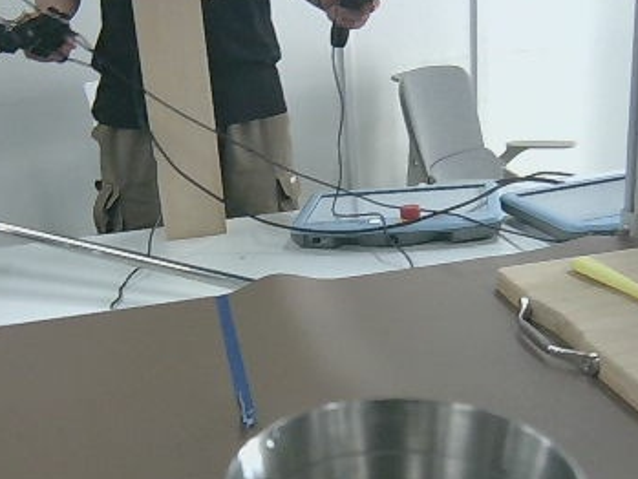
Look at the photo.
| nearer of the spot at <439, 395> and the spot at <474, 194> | the spot at <439, 395> |
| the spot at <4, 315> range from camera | 40.9 in |
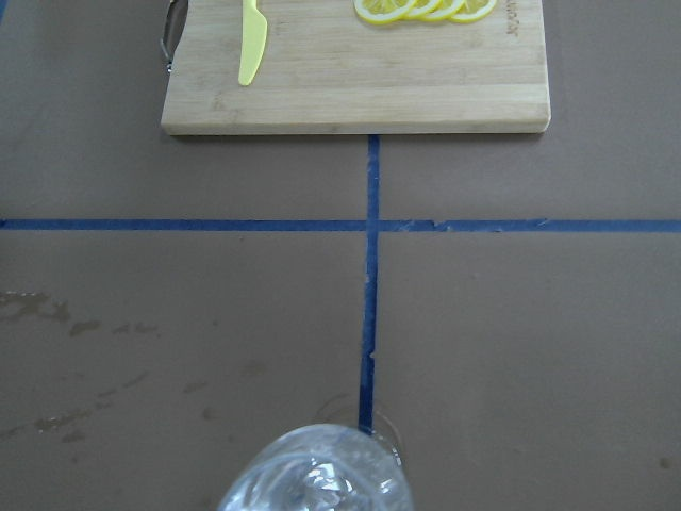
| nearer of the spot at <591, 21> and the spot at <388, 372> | the spot at <388, 372> |
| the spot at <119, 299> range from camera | 16.0 in |
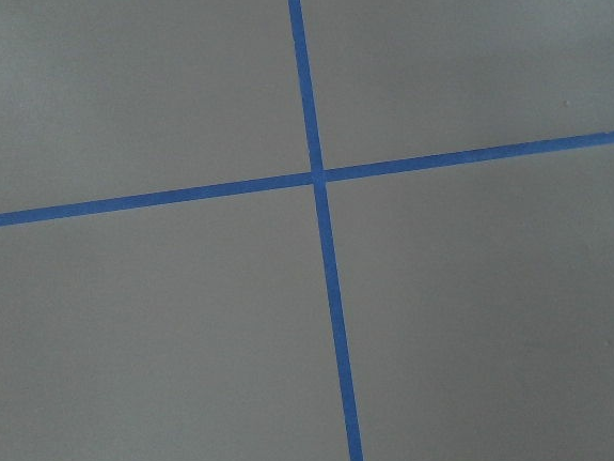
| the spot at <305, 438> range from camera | 15.2 in |
